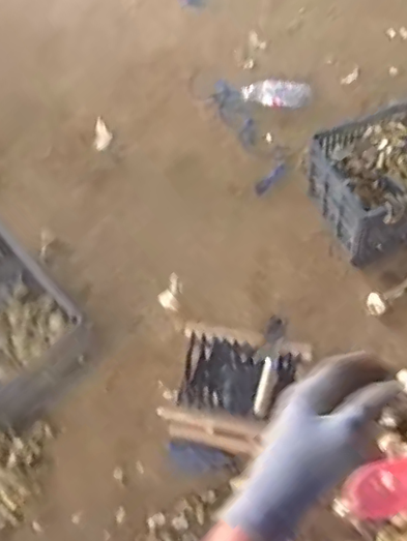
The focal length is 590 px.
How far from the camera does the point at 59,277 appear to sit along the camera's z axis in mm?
1630

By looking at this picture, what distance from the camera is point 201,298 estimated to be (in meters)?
1.674

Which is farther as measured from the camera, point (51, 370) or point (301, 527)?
point (51, 370)

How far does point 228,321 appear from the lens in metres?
1.634

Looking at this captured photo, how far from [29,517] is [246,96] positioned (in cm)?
136.0

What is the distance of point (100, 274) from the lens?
1.733 meters

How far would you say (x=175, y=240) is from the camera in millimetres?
1765

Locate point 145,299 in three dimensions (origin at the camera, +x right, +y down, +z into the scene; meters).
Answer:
(-0.155, 0.079, 1.581)

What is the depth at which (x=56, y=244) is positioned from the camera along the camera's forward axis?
1759 millimetres

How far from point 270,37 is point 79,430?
1.459 meters

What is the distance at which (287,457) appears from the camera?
39.2 centimetres

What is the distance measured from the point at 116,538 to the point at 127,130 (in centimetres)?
117.4

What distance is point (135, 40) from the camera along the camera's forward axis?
213.5 centimetres

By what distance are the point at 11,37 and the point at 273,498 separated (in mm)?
2004

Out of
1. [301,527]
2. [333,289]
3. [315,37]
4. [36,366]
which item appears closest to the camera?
[301,527]

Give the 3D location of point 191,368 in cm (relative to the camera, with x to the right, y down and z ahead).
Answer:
(-2.7, 21.8, 129.3)

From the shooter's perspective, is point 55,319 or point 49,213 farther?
point 49,213

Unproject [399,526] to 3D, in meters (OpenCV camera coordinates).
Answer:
(0.406, 0.531, 1.178)

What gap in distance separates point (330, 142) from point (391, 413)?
73.6 cm

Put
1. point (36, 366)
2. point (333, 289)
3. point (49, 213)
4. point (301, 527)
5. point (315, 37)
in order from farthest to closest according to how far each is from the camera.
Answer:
1. point (315, 37)
2. point (49, 213)
3. point (333, 289)
4. point (36, 366)
5. point (301, 527)

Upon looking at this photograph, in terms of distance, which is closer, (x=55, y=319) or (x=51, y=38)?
(x=55, y=319)

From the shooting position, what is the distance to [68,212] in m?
1.792

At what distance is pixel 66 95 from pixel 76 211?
517 millimetres
